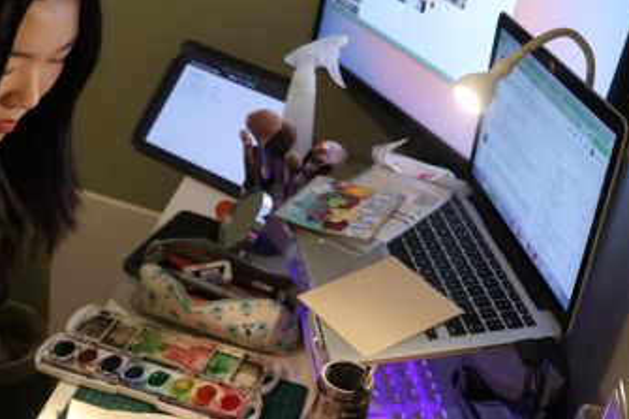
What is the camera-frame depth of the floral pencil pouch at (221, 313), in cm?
108.5
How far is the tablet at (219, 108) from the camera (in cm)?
152.1
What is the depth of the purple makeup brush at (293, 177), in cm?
127.3
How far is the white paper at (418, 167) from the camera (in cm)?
137.9
